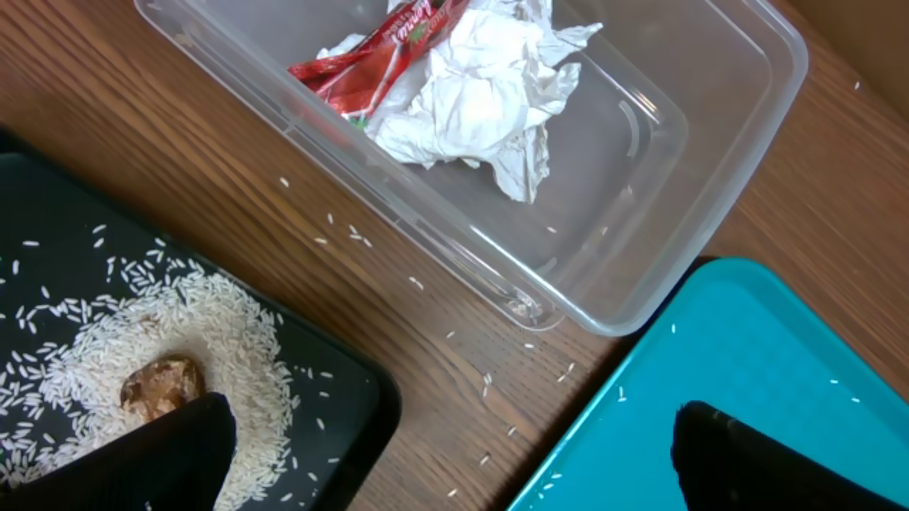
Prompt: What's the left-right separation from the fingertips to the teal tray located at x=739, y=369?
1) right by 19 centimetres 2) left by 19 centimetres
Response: 1

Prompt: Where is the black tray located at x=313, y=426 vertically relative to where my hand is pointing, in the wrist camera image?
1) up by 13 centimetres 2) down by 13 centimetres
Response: 2

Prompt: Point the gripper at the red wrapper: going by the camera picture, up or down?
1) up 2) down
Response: 1

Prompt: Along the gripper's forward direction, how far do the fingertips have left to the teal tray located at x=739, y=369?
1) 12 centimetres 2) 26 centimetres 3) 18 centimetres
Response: 3

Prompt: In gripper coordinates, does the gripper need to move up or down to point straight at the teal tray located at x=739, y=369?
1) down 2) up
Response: 1

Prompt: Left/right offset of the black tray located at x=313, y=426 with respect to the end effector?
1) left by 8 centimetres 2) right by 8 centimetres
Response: 1

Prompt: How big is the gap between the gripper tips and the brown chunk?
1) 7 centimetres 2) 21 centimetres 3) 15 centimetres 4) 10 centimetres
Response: 2

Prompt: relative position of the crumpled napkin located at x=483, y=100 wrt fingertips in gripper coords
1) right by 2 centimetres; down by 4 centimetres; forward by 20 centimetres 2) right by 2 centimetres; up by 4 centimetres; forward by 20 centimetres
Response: 2

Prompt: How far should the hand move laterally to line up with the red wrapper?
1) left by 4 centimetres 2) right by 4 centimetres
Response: 1

